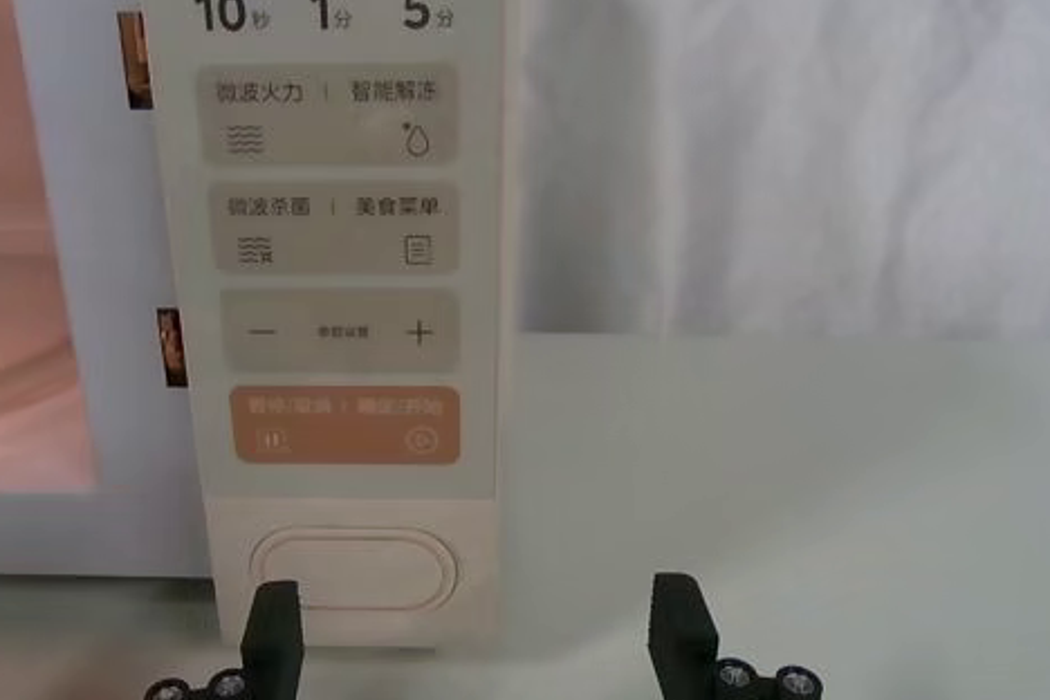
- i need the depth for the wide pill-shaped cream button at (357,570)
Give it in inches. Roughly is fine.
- 10 inches from the camera.
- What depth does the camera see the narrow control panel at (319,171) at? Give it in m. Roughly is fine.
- 0.20 meters from the camera.
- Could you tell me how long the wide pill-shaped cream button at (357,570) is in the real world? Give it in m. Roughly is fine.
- Probably 0.06 meters.
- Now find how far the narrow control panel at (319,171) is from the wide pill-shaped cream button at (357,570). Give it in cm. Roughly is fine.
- Roughly 11 centimeters in a straight line.
